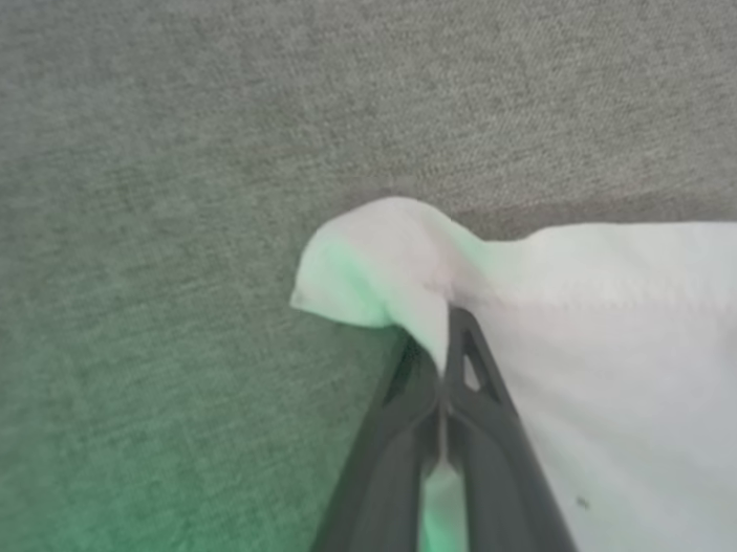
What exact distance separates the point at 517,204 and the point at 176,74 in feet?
0.262

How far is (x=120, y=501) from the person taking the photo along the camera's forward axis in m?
0.110

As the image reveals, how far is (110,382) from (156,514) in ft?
0.090

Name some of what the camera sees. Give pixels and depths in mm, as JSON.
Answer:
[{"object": "white sleeve", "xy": [671, 346], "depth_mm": 105}]

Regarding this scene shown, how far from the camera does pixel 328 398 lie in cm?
11.1

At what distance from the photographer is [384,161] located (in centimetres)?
11.3

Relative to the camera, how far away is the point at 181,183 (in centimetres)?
11.2

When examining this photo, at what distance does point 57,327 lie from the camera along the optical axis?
0.360 ft

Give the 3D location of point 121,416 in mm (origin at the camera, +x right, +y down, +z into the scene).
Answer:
(-47, 27, 109)

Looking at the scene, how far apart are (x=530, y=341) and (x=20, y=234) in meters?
0.105

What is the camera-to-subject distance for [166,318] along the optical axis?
0.362 feet

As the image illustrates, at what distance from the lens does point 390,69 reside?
0.376 ft

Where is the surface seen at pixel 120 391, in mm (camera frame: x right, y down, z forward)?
(-48, 22, 109)

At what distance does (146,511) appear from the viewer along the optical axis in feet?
0.361

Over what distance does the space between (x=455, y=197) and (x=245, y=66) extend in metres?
0.054
